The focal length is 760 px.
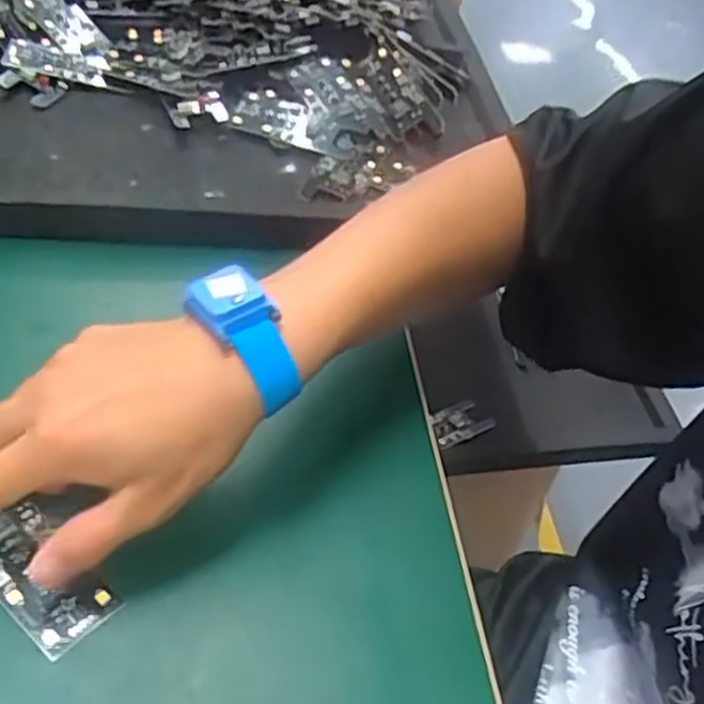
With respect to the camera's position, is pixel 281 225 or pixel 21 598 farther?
pixel 281 225

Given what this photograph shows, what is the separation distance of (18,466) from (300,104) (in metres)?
0.384

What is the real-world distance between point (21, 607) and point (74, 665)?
3.6 centimetres

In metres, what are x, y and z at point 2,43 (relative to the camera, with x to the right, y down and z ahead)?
(-0.274, -0.237, 0.598)

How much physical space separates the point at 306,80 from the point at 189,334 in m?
0.353

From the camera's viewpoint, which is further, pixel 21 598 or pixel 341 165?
pixel 341 165

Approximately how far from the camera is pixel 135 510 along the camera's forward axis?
0.960ft

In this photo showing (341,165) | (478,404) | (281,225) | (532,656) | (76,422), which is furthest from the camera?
(478,404)

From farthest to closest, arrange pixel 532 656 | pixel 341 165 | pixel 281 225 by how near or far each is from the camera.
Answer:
pixel 341 165 → pixel 281 225 → pixel 532 656

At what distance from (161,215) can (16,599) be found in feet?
0.860

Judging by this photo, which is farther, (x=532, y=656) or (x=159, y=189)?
(x=159, y=189)

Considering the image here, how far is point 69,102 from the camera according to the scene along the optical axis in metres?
0.579

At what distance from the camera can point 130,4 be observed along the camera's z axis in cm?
65.1

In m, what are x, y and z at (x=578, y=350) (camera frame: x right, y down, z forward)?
(0.121, 0.002, 0.435)

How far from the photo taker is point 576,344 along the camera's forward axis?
0.432 meters

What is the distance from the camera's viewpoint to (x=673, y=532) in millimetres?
377

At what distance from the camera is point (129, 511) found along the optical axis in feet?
0.958

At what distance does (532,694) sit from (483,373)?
1.208 ft

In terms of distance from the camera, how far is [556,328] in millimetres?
436

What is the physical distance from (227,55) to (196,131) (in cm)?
8.5

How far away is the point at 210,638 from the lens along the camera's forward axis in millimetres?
311

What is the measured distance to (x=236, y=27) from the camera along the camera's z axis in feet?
2.070

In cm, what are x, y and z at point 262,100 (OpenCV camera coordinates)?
(-7.0, -18.3, 59.0)
